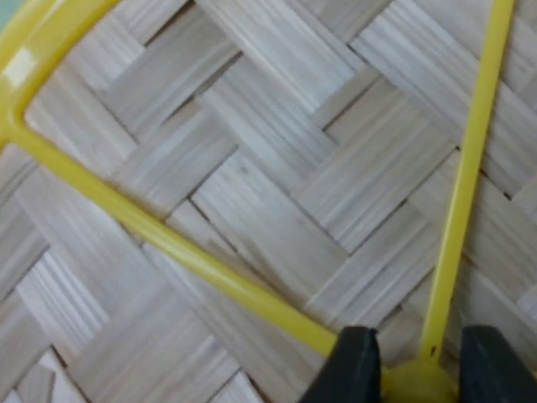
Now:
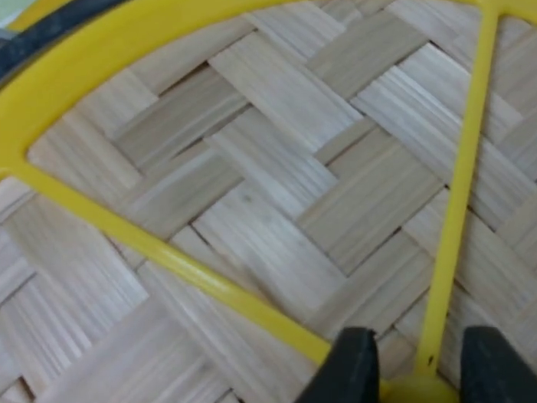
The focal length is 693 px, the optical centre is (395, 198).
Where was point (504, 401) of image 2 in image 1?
on the gripper
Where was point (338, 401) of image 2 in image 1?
on the gripper
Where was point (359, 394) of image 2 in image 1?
on the gripper
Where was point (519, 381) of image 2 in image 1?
on the gripper
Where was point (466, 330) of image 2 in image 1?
on the gripper
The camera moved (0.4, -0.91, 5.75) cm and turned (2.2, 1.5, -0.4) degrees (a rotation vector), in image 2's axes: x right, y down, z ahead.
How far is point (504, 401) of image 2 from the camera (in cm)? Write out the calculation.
Match in image 1: it moves with the camera, so can't triangulate
Estimated depth ~ 8.9 cm
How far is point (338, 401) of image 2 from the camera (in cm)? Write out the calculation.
Match in image 1: it moves with the camera, so can't triangulate
Estimated depth ~ 8.9 cm
